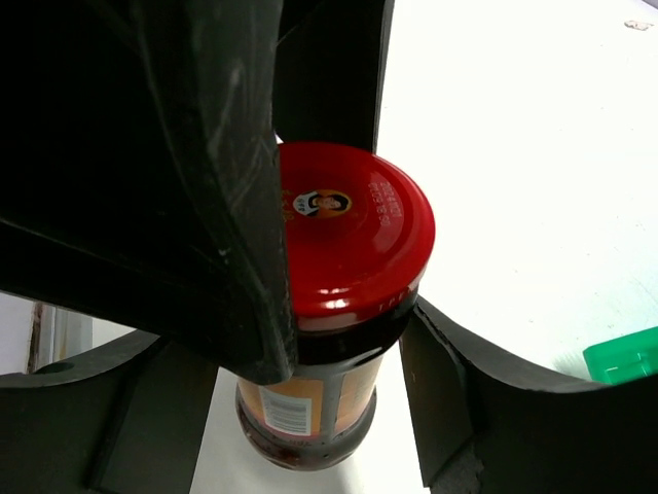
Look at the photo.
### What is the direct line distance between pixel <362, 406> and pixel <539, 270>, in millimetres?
The distance separating pixel <362, 406> and pixel <539, 270> is roughly 215 mm.

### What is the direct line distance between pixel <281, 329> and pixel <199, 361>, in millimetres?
The distance separating pixel <281, 329> and pixel <199, 361> is roughly 52 mm.

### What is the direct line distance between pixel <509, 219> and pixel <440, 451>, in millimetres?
The distance separating pixel <509, 219> and pixel <440, 451> is roughly 272 mm.

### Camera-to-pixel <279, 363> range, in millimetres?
The z-distance from the camera to pixel <279, 363> is 83 mm.

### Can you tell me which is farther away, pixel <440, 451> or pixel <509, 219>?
Of pixel <440, 451> and pixel <509, 219>, the one sitting further away is pixel <509, 219>.

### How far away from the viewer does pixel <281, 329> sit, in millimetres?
The distance between the lens and pixel <281, 329> is 76 mm.

